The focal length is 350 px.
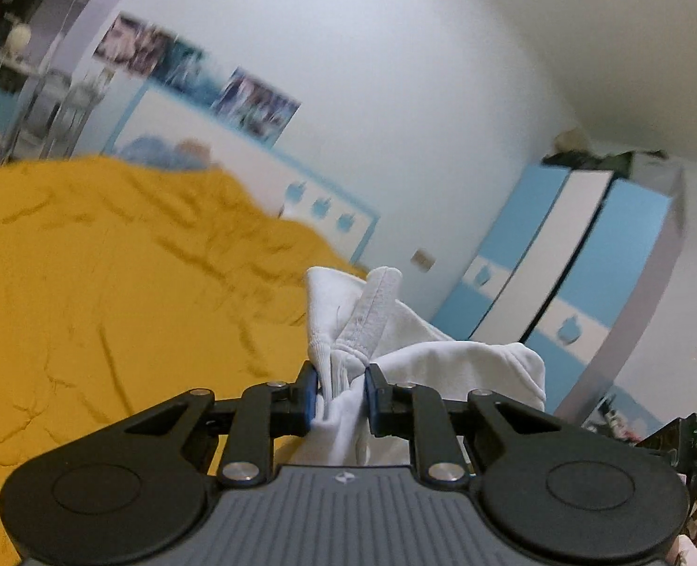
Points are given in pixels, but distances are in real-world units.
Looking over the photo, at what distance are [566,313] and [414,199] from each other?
1116 mm

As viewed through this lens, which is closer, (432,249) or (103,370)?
(103,370)

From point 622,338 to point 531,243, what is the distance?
809 mm

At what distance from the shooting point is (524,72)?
195.0 centimetres

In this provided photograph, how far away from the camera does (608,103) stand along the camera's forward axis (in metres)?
1.741

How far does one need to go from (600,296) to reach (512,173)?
1167mm

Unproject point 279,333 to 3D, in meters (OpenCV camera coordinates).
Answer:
(-0.164, 0.120, 0.816)

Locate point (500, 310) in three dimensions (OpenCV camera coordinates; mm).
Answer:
(896, 158, 1925)

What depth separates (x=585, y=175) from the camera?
66.72 inches

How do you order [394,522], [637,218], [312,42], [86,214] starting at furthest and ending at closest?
[312,42], [637,218], [86,214], [394,522]

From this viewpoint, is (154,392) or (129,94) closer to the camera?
(154,392)

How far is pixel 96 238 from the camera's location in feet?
2.126

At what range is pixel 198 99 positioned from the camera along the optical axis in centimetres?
154.9

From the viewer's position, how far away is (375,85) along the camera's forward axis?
1774 mm

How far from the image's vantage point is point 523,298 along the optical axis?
5.960ft

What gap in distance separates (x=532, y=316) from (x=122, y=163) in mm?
2021

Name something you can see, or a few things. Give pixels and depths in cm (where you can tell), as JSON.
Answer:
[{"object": "small white garment", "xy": [389, 339]}, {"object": "wrinkled mustard-yellow bedspread", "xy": [107, 301], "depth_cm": 49.0}, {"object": "blue-and-white wardrobe", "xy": [578, 263], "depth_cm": 157.8}]

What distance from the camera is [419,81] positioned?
5.986 feet
